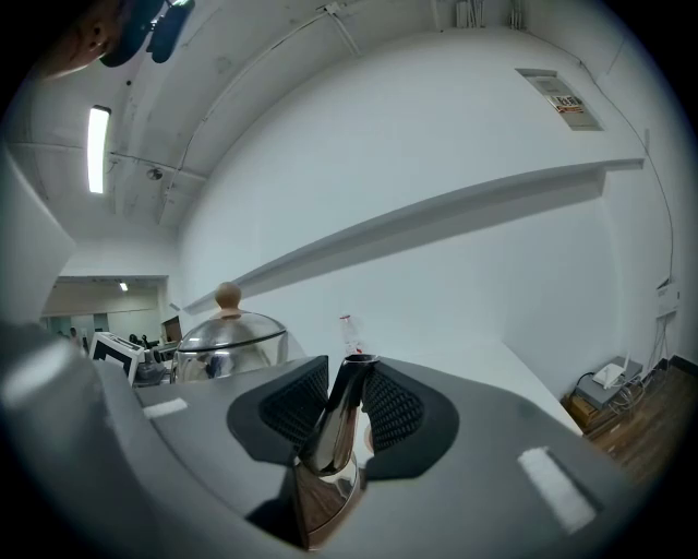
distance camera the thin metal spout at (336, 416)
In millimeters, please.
87 mm

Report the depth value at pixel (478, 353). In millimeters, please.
629 mm

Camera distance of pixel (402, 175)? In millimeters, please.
631 mm

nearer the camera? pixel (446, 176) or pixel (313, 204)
Pixel (446, 176)

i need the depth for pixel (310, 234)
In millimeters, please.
840 mm

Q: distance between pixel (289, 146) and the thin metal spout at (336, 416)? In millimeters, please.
1368 mm

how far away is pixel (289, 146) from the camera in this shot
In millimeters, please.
938 mm

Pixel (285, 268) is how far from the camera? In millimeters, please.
1136 mm

